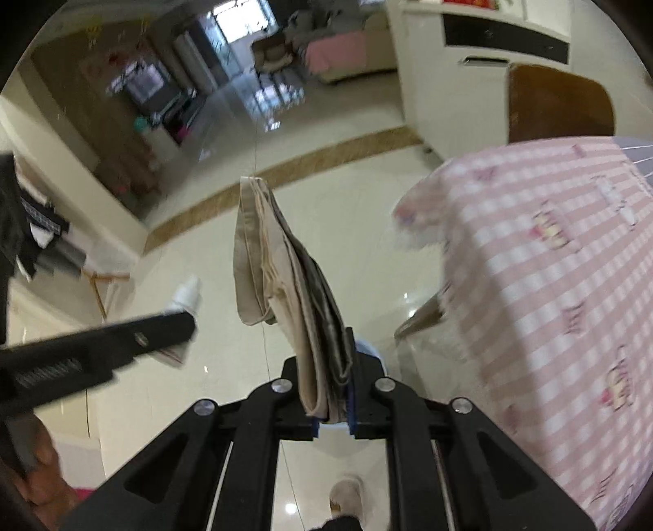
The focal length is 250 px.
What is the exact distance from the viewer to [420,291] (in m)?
0.899

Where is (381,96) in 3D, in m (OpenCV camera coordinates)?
(0.448, -1.539, 1.748)

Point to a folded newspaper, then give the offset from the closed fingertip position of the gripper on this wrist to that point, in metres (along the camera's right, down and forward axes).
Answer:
(281,286), offset (-0.018, -0.032, -0.041)

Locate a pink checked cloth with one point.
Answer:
(551,286)

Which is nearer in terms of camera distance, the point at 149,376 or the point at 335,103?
the point at 149,376

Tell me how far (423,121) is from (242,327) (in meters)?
1.364

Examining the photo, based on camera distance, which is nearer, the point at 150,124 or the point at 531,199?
the point at 531,199

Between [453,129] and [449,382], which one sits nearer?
[449,382]

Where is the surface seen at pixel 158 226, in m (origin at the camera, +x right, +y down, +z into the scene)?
(-1.372, -0.387, 1.658)

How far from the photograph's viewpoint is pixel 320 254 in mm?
1089

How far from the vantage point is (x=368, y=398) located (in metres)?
0.075

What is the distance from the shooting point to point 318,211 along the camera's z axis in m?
1.219

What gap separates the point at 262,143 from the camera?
1.771 meters

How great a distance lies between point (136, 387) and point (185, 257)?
0.841m

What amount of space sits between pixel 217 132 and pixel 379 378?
300.6 centimetres

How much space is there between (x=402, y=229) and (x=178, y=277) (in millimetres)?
1370

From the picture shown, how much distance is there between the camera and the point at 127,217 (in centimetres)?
145.2

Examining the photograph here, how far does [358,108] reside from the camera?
1707mm

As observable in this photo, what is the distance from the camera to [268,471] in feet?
0.151
